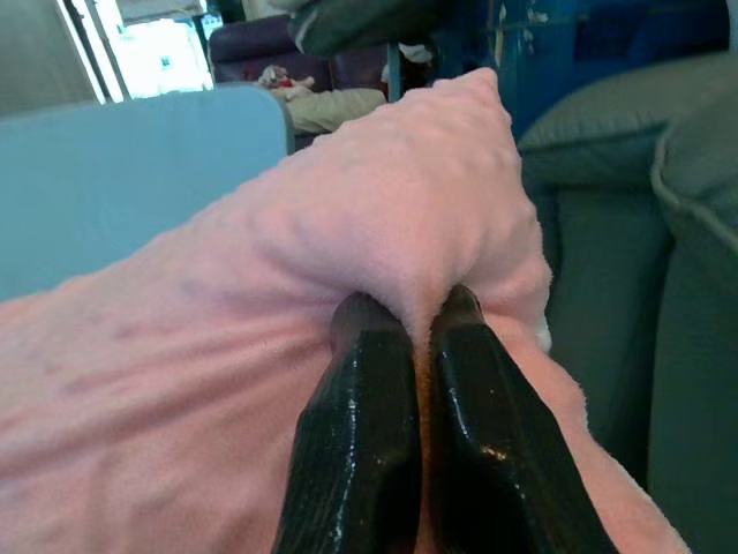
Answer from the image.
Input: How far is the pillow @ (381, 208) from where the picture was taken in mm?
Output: about 94 mm
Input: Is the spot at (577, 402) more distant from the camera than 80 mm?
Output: yes
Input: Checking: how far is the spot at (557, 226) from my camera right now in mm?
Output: about 499 mm
